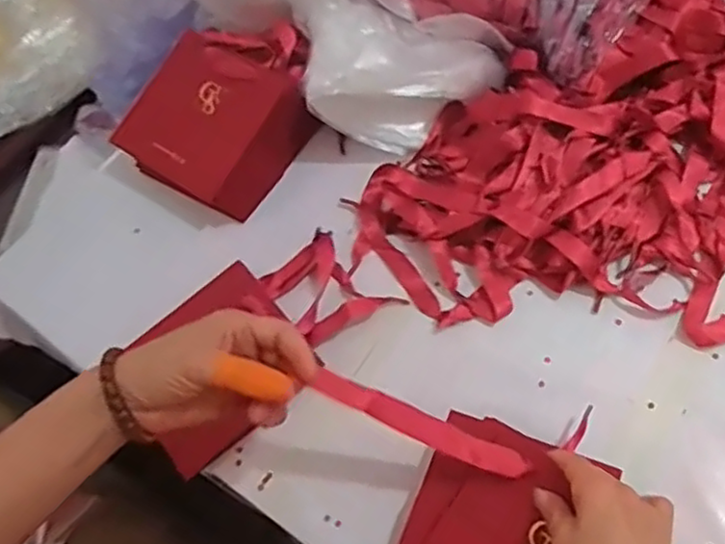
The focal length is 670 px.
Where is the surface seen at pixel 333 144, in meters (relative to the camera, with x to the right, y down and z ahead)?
(-0.026, -0.138, 0.729)

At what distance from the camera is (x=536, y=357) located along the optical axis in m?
0.575

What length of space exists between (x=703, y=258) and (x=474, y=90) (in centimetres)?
28.0

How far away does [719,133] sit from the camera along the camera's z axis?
1.944 ft

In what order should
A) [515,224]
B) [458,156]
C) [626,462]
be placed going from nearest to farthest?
[626,462], [515,224], [458,156]

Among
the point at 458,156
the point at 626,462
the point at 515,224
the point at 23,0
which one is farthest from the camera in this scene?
the point at 23,0

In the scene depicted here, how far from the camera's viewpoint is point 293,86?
0.662 m

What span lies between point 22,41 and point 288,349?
30.45 inches

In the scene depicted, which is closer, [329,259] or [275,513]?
[275,513]

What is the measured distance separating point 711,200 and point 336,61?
39.0 centimetres

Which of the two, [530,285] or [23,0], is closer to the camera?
[530,285]

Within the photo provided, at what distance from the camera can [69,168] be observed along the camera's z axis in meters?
0.873

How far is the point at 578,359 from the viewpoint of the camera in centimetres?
56.6

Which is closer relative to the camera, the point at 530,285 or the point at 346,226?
the point at 530,285

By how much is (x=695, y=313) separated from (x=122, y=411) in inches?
17.66

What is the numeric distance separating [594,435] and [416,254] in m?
0.229

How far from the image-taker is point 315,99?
2.102ft

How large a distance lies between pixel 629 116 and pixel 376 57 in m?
0.257

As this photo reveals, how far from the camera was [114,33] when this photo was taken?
783 mm

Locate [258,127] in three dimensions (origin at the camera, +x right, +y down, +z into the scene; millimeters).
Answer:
(-95, -142, 669)

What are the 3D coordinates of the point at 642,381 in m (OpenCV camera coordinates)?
(0.239, 0.093, 0.545)

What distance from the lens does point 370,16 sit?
0.668 meters

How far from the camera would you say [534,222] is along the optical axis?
57.6 centimetres
